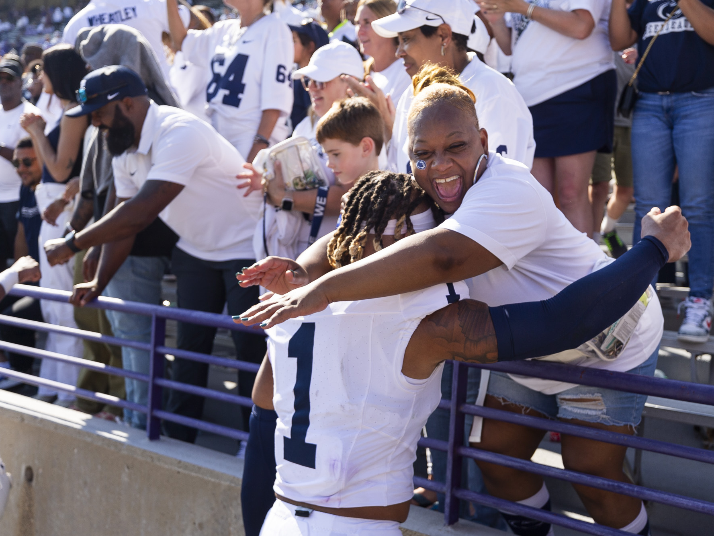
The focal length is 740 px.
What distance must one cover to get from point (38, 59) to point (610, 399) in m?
7.90

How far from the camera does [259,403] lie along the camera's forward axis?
7.97ft

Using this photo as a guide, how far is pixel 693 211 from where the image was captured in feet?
11.9

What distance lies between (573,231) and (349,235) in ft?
2.27

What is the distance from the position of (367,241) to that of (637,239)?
2.39 metres

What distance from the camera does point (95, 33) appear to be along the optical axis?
4602 millimetres

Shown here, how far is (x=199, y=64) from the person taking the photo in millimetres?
5489

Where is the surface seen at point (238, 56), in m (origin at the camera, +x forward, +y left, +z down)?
(4.73, 0.76, -1.36)

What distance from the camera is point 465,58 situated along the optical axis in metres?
3.12

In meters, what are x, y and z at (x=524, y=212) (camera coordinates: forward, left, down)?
(2.01, -0.45, -0.15)

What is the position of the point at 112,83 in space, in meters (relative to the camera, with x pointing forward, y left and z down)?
(3.83, 1.28, -0.96)

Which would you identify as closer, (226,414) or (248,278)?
(248,278)

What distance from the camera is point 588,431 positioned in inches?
93.5

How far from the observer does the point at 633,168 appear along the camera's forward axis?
384cm

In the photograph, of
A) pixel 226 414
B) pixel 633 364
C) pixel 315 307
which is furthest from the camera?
pixel 226 414

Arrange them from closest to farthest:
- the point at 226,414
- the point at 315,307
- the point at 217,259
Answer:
the point at 315,307 → the point at 217,259 → the point at 226,414

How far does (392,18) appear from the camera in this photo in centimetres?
308

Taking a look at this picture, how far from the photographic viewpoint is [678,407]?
329 cm

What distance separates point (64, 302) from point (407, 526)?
2925 millimetres

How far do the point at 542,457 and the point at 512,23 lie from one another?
2.39 meters

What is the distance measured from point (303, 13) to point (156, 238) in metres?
2.76

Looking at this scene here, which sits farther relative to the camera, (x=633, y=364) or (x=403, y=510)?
(x=633, y=364)

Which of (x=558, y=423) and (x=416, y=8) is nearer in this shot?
(x=558, y=423)
